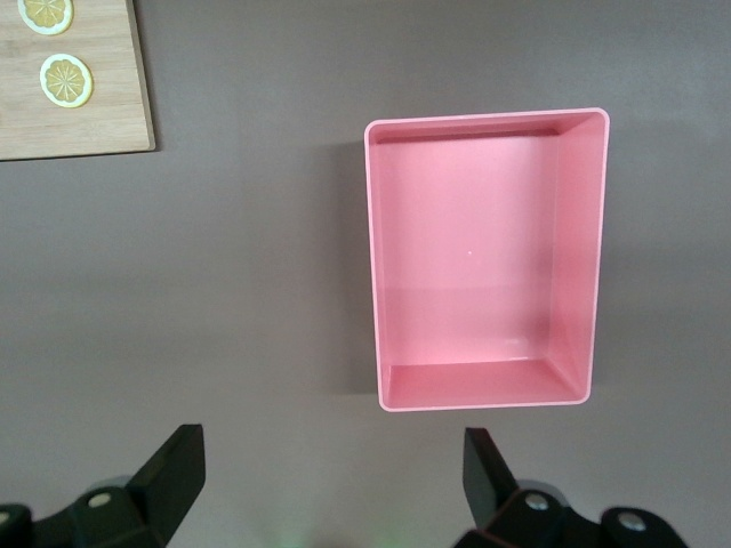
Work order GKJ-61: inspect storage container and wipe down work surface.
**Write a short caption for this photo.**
Empty bin between gripper and lemon slices

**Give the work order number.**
The work order number is GKJ-61.

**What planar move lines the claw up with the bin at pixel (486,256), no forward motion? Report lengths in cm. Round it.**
16 centimetres to the right and 4 centimetres up in the tool frame.

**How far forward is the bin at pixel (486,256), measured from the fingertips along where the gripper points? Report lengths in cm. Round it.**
Roughly 40 centimetres.

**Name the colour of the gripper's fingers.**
The gripper's fingers are black.

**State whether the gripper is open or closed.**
The gripper is open.

